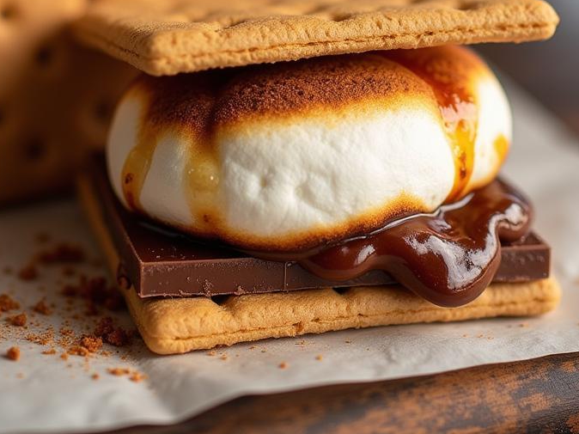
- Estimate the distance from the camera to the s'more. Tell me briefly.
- About 23.6 centimetres.
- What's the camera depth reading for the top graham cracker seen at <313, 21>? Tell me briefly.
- Roughly 23.9 centimetres from the viewpoint.
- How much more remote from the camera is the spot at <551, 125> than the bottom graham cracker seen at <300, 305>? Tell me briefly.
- Roughly 10.0 centimetres.
